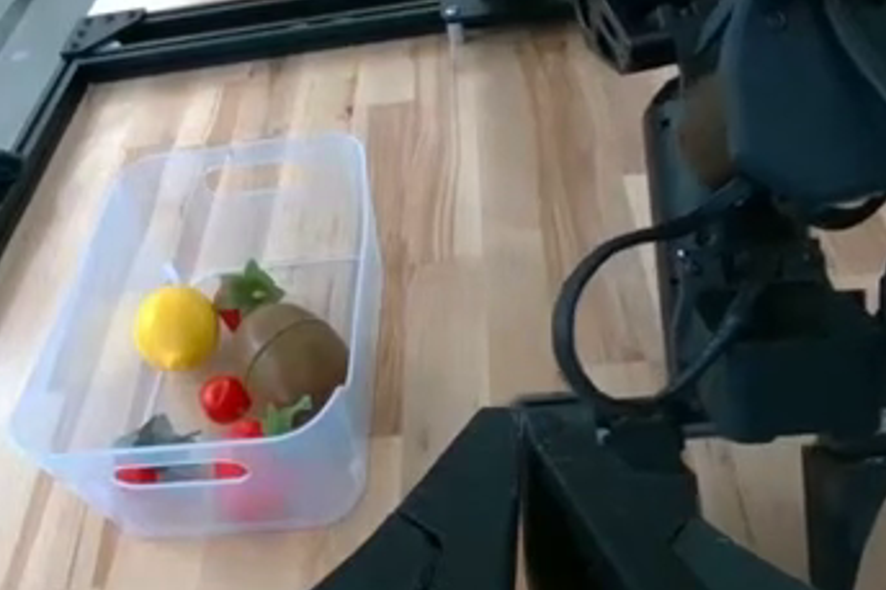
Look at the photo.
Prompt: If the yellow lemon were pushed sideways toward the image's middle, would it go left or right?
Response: right

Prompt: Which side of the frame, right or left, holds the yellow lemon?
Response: left

